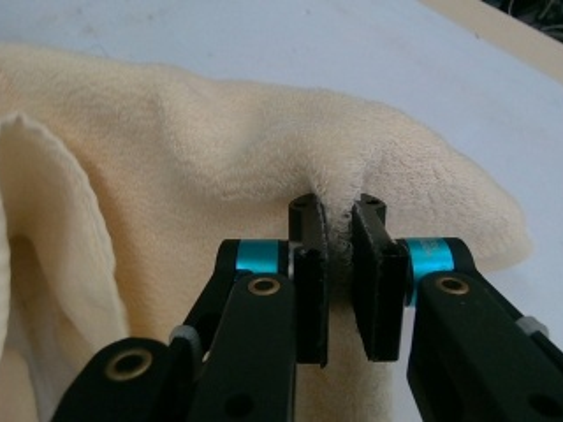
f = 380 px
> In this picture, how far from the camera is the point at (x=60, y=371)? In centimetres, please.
17.7 centimetres.
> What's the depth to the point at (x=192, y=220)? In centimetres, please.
16.9 centimetres.
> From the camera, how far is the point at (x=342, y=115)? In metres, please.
0.146 metres.
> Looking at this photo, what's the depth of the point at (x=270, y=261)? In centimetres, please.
8.3 centimetres.
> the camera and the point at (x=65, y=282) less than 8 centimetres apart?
No.
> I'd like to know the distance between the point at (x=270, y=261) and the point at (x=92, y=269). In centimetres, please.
11.2 centimetres.
